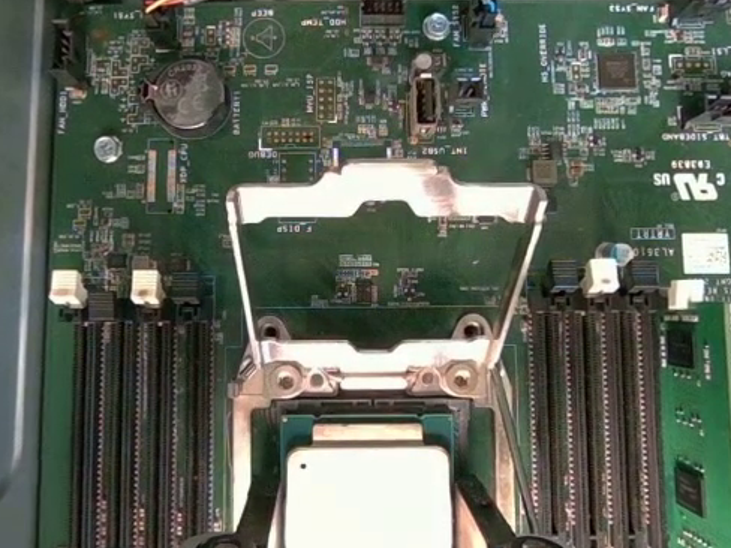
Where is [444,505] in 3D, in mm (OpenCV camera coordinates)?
(19, 56, 146)

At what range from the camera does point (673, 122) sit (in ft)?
0.565

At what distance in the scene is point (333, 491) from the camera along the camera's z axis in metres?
0.143

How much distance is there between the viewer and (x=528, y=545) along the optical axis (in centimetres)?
10.7

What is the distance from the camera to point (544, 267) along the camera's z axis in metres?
0.168

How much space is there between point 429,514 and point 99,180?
125mm

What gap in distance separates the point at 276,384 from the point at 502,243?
0.073 meters

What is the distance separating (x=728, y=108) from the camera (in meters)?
0.164

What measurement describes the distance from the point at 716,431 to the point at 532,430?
4.3 centimetres

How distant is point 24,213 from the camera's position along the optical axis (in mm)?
155

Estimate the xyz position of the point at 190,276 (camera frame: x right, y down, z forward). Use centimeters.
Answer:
(-4.5, 0.1, 15.2)

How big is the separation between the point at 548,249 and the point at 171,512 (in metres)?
0.126

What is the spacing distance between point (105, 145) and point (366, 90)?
0.076m

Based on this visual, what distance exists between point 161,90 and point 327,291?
0.073 meters

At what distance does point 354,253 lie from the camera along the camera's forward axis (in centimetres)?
16.6

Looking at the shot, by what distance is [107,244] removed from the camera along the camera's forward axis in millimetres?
163

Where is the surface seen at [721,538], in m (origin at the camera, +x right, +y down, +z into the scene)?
(0.080, 0.060, 0.139)

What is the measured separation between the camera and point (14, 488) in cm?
15.0
